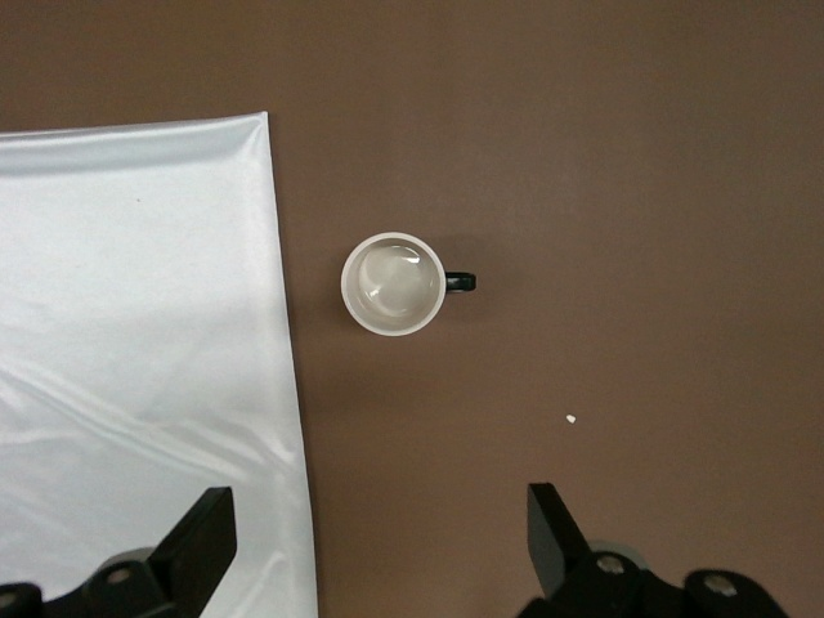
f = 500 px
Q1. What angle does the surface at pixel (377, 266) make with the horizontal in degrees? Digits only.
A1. 6

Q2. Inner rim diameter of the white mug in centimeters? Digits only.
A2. 8.7

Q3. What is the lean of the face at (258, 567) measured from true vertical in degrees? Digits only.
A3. 89

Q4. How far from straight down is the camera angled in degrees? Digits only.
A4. 7

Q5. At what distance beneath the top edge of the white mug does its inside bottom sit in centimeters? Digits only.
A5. 8.0

